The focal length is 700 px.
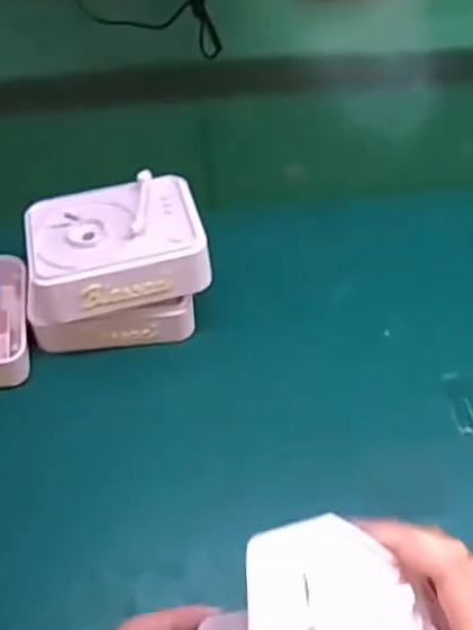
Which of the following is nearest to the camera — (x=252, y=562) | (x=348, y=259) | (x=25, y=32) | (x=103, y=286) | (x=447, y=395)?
(x=252, y=562)

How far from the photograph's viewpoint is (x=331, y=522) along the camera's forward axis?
294 mm

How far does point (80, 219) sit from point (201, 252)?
9.5cm

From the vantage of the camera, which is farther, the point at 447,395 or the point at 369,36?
the point at 369,36

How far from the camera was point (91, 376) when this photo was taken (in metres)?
0.58

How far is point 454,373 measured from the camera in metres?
0.56

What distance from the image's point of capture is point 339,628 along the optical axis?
0.27 m

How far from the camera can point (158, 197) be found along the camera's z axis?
21.18 inches

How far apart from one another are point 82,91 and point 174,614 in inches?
27.23

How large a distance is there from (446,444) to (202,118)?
47.7 cm

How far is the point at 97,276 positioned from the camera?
0.50 meters

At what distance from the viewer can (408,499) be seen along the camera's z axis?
1.727ft

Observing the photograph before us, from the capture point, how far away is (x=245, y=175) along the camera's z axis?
0.70 metres

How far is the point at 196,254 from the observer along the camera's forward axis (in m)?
0.51

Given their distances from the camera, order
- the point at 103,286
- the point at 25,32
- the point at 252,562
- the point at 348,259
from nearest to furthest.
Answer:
1. the point at 252,562
2. the point at 103,286
3. the point at 348,259
4. the point at 25,32

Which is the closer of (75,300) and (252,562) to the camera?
(252,562)

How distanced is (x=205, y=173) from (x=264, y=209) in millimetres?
88

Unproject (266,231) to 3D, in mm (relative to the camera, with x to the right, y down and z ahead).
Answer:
(28, -76, 644)

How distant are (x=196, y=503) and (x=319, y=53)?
0.61 m

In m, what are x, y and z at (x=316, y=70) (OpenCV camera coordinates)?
(0.106, -0.322, 0.923)

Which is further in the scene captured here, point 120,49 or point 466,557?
point 120,49

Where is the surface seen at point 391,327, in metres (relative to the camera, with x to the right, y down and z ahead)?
(0.132, 0.011, 0.590)

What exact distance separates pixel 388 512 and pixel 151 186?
0.31 m
